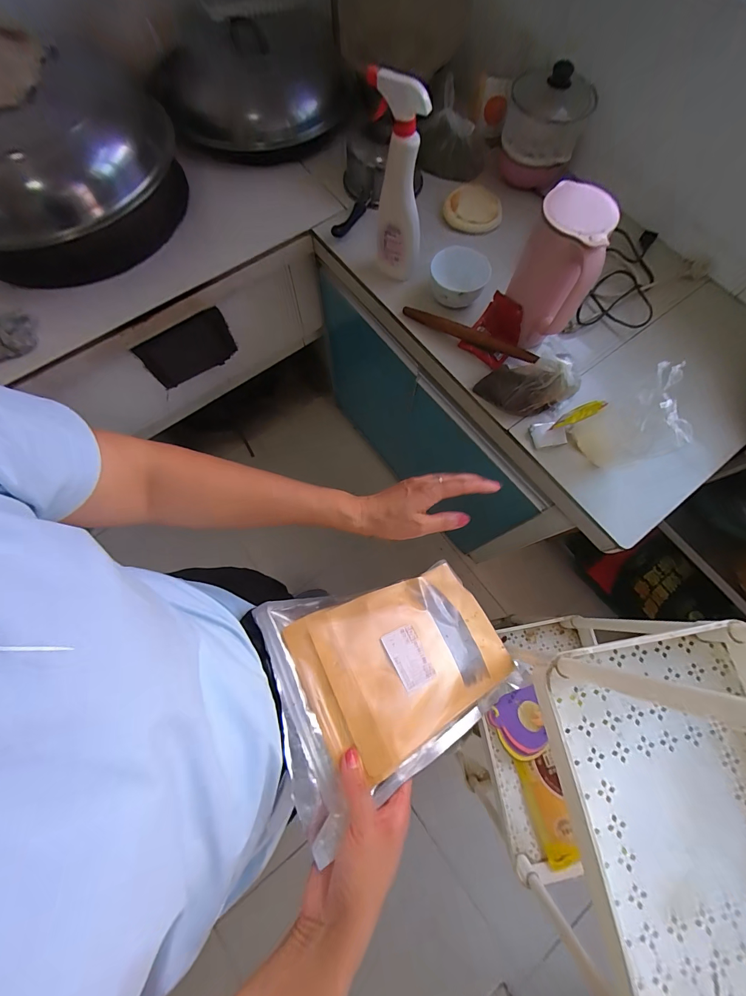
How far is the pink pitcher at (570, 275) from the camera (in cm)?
56.3
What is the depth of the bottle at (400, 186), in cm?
58.3
